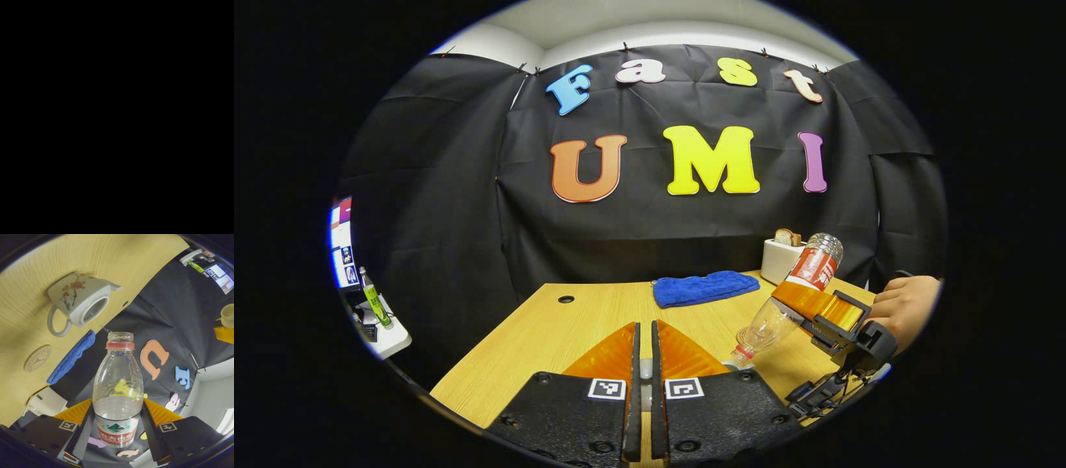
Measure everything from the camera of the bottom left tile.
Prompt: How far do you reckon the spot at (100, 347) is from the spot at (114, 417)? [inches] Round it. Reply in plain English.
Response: Approximately 26 inches.

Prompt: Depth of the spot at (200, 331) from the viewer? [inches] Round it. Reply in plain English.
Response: About 29 inches from the camera.

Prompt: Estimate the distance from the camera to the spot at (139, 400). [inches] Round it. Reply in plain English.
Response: The depth is 4 inches.

